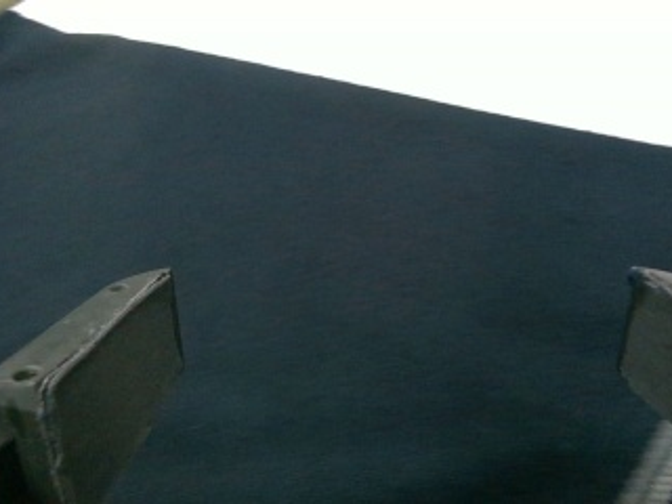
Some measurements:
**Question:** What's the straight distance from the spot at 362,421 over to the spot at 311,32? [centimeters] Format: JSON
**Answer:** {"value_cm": 25.3}

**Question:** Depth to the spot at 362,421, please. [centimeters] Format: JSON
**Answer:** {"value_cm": 15.1}

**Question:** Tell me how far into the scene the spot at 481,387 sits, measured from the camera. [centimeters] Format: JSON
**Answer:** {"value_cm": 14.9}

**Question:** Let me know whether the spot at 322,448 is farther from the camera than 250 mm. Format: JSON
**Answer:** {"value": false}

